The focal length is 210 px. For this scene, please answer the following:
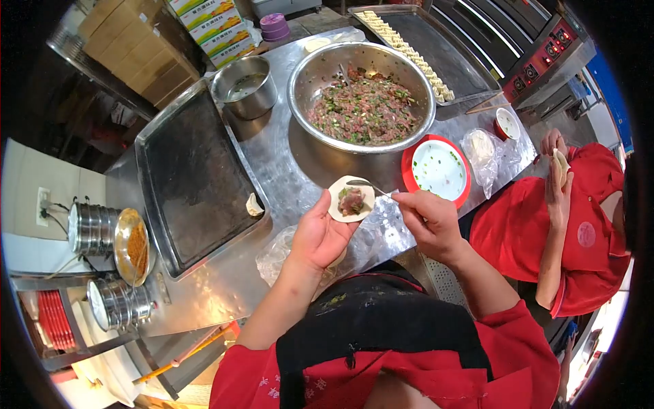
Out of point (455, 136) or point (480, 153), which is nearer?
point (480, 153)

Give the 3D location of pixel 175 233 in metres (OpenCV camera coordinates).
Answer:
(-0.442, 0.085, 0.528)

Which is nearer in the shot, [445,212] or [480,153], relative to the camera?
[445,212]

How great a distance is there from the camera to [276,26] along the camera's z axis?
1.268 meters

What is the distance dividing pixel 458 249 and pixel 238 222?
48.7cm

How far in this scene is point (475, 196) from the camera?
1.556 feet

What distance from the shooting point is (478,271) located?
22.7 cm

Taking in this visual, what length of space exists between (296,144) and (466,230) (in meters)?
0.661

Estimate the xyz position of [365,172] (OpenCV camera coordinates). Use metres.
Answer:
(0.122, -0.090, 0.545)

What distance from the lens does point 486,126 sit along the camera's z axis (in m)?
0.495

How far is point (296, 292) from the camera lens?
0.276 m

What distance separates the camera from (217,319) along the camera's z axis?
18.93 inches

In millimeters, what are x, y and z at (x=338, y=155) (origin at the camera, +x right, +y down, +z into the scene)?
(51, -140, 571)

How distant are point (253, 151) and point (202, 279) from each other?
1.275ft

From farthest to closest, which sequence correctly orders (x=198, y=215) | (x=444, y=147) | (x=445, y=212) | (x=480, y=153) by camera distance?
(x=198, y=215) > (x=444, y=147) > (x=480, y=153) > (x=445, y=212)

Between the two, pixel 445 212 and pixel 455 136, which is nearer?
pixel 445 212

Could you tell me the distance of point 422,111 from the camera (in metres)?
0.426

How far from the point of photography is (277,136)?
53.6cm

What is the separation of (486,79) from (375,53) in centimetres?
45.3

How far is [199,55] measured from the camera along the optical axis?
1368 millimetres

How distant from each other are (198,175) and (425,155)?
641mm

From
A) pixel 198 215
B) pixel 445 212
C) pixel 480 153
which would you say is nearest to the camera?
pixel 445 212

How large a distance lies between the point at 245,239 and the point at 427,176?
18.91 inches
